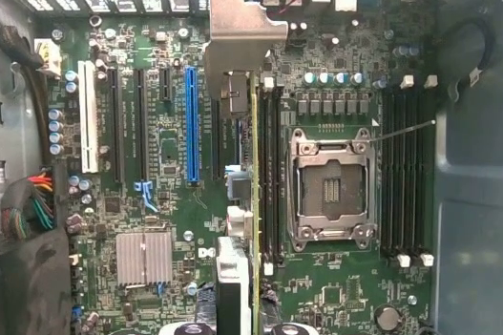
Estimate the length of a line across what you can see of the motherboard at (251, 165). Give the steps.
True span ≈ 30.5 cm
Edges: (68, 167), (432, 165)
Span in pixels = sqrt((432 - 68)^2 + (167 - 165)^2) = 364 px
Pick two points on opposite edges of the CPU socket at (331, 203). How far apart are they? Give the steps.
True span ≈ 8.3 cm
Edges: (331, 140), (331, 240)
Span in pixels = 240 - 140 = 100 px
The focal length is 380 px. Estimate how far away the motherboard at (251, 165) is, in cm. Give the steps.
Depth = focal length * true span / span in pixels = 380 * 30.5 / 364 = 31.8 cm
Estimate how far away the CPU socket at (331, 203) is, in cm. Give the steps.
Depth = focal length * true span / span in pixels = 380 * 8.3 / 100 = 31.5 cm
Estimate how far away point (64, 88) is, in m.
0.299
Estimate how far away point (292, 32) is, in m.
0.302
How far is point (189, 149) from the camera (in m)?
0.298
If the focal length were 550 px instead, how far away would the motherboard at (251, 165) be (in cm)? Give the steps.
Depth = focal length * true span / span in pixels = 550 * 30.5 / 364 = 46.1 cm
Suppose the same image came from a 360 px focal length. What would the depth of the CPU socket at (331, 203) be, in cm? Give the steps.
Depth = focal length * true span / span in pixels = 360 * 8.3 / 100 = 29.9 cm
